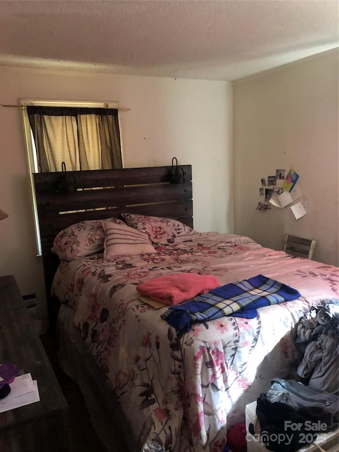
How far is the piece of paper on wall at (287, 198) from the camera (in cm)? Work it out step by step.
Endpoints: (269, 204), (301, 192)
Actual span ≈ 33.2 cm
Span in pixels = √((301 − 269)² + (204 − 192)²) = 34 px
Focal length ≈ 360 px
Depth = focal length × actual span / span in pixels = 360 × 33.2 / 34 = 351.5 cm
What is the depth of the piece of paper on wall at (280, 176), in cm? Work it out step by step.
Endpoints: (280, 169), (280, 186)
Actual span ≈ 17.9 cm
Span in pixels = 186 − 169 = 17 px
Depth = focal length × actual span / span in pixels = 360 × 17.9 / 17 = 379.1 cm
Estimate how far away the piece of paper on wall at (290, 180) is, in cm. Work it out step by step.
Endpoints: (295, 171), (285, 191)
Actual span ≈ 21.2 cm
Span in pixels = √((295 − 285)² + (191 − 171)²) = 22 px
Depth = focal length × actual span / span in pixels = 360 × 21.2 / 22 = 346.9 cm
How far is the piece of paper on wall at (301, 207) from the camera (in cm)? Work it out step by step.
Endpoints: (292, 214), (309, 202)
Actual span ≈ 19.3 cm
Span in pixels = √((309 − 292)² + (214 − 202)²) = 21 px
Depth = focal length × actual span / span in pixels = 360 × 19.3 / 21 = 330.9 cm
